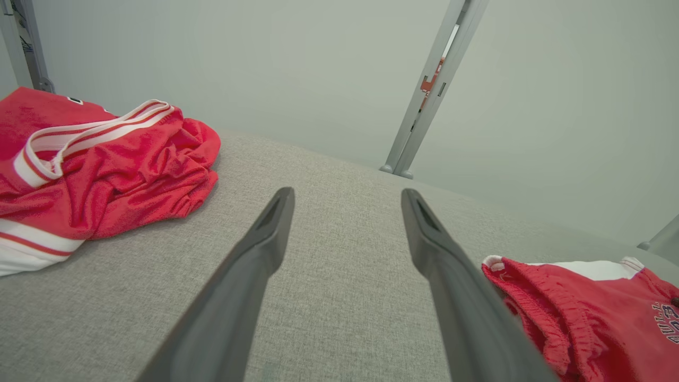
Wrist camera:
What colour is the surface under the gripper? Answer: It's grey.
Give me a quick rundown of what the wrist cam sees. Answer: Two crumpled red and white garments lie on a flat fabric-like surface, one on the left and one at the lower right. The open gripper fingers are in the foreground, with metal posts and a plain pale backdrop behind.
Work out whether the metal post at (428, 108) or the jersey at (95, 159) is the more distant one. Answer: the metal post
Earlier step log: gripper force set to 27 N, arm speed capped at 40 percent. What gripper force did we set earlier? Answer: 27 N
camera to point (387, 59) distance pls
I need it in meters. Answer: approximately 0.622 m
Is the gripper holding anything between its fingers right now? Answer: No, there's nothing between the fingers.
